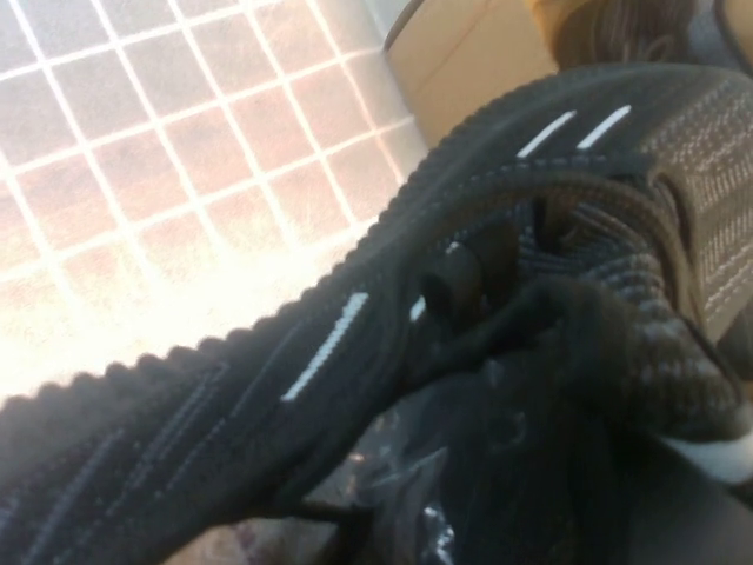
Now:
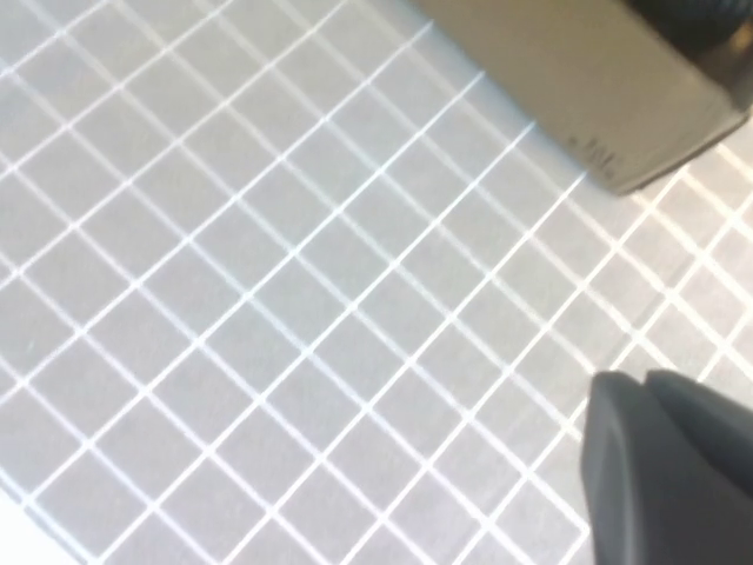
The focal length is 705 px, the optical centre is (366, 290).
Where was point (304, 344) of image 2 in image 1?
out of view
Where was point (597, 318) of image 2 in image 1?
out of view
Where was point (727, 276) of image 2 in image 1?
out of view
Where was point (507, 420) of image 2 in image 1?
out of view
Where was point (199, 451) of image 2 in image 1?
out of view
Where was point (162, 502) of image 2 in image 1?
out of view
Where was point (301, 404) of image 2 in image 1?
out of view
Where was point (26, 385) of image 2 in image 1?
out of view
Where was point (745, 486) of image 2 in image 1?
on the gripper
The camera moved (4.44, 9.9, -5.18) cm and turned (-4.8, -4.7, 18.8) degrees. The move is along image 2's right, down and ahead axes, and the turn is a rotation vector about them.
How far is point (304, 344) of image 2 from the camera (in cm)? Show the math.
Same point in image 1: out of view, so can't triangulate
Depth by eye ≈ 41.2 cm
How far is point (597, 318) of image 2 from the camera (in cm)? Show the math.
Same point in image 1: out of view, so can't triangulate
Depth by eye ≈ 45.2 cm
